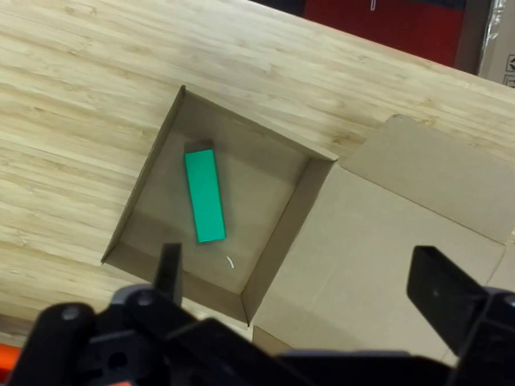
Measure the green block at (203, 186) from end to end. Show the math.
True size: about 9.0 cm
Edges: (198, 150), (212, 240)
Size in the image = sqrt((212 - 198)^2 + (240 - 150)^2) = 91 px
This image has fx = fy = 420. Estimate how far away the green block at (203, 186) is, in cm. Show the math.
Depth = focal length * true size / size in the image = 420 * 9.0 / 91 = 41.5 cm
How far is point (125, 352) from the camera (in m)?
0.114
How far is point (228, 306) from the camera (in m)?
0.406
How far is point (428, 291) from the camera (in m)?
0.147
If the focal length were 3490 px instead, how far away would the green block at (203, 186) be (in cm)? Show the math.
Depth = focal length * true size / size in the image = 3490 * 9.0 / 91 = 345.2 cm
